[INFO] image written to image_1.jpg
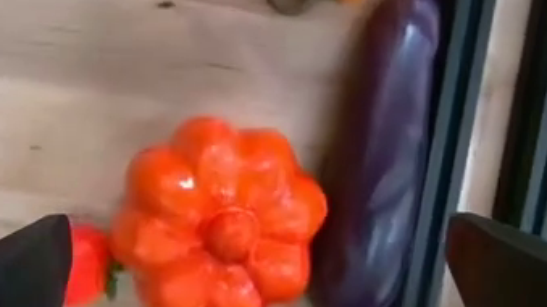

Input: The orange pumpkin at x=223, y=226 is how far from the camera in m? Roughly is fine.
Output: approx. 0.18 meters
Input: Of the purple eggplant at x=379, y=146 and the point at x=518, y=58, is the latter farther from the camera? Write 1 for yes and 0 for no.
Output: 1
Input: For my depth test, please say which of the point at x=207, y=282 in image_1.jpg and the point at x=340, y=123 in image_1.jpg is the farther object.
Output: the point at x=340, y=123 in image_1.jpg
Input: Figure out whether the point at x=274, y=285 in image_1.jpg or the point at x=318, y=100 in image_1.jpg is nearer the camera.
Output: the point at x=274, y=285 in image_1.jpg
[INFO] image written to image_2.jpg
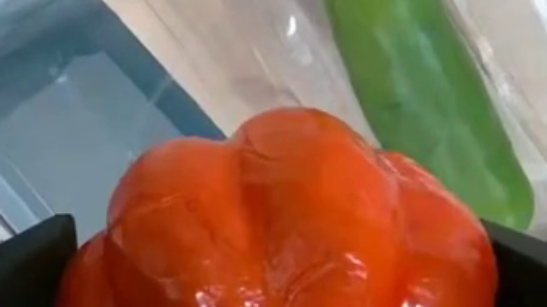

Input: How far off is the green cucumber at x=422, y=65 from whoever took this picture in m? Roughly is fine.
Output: approx. 0.23 meters
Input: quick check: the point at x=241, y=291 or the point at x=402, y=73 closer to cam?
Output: the point at x=241, y=291
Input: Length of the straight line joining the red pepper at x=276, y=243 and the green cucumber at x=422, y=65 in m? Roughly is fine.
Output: approx. 0.17 meters
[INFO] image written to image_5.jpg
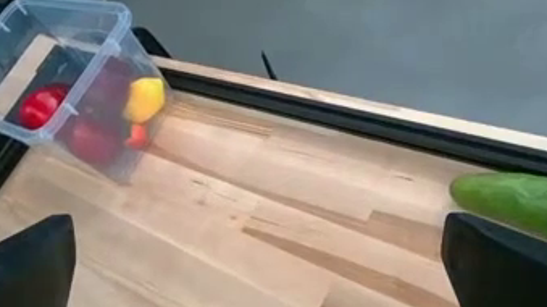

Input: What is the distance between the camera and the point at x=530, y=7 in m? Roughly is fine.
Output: approx. 1.61 meters
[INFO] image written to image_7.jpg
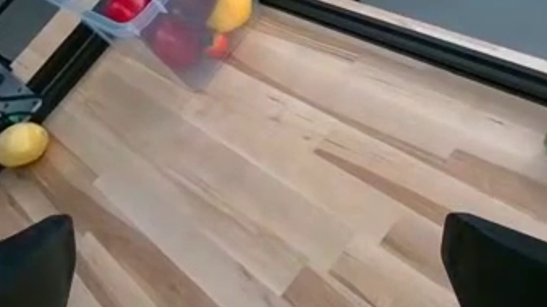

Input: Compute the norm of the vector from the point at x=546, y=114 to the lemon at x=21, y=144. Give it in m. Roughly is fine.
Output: approx. 0.61 meters
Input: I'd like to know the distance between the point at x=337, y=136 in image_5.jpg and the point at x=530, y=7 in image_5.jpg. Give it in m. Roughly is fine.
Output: approx. 1.31 meters
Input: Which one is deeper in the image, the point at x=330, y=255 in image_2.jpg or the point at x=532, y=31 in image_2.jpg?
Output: the point at x=532, y=31 in image_2.jpg
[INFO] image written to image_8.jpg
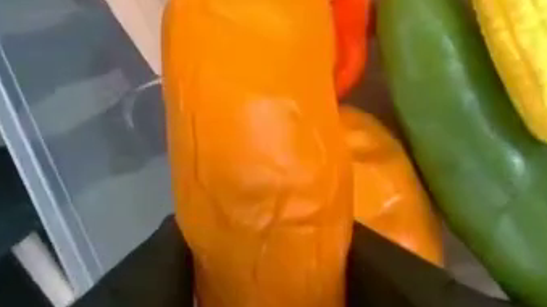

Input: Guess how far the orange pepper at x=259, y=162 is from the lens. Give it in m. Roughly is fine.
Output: approx. 0.08 meters
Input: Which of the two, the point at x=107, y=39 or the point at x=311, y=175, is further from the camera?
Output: the point at x=107, y=39
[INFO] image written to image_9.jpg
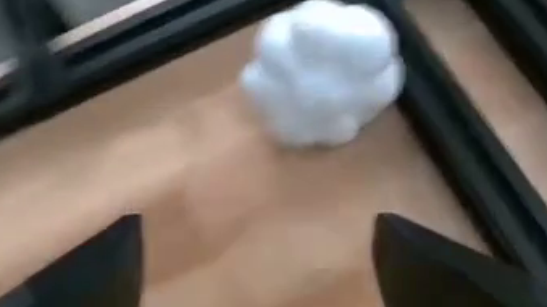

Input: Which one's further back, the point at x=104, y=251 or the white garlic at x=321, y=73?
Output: the white garlic at x=321, y=73
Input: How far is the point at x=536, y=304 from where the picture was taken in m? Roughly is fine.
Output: approx. 0.07 meters
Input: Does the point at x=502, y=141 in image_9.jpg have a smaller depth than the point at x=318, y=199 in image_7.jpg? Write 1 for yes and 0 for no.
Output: 1
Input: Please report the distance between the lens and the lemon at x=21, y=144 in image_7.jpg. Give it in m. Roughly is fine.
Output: approx. 0.68 meters
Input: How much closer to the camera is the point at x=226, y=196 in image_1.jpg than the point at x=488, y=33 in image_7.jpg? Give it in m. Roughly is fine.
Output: 1.37 meters
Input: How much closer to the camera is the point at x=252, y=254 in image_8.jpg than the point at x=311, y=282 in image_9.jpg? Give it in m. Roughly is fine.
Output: 0.13 meters
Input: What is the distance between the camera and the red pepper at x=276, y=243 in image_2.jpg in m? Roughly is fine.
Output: approx. 0.07 meters
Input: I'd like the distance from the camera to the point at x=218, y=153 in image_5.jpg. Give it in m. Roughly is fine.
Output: approx. 0.61 meters
